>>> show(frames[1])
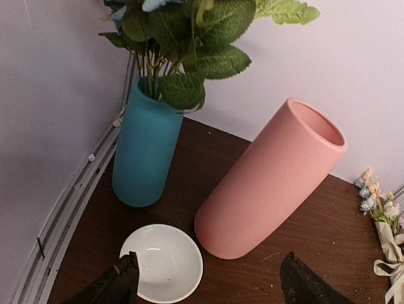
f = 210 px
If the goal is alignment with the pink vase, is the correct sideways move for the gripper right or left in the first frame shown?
Right
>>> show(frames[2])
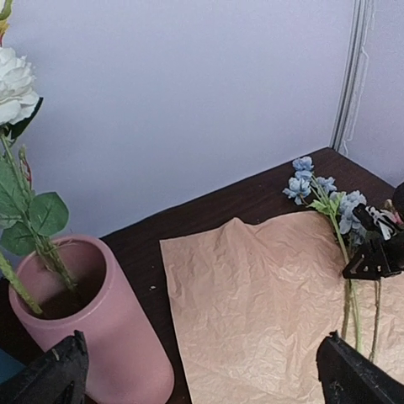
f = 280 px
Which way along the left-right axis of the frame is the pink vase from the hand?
Left
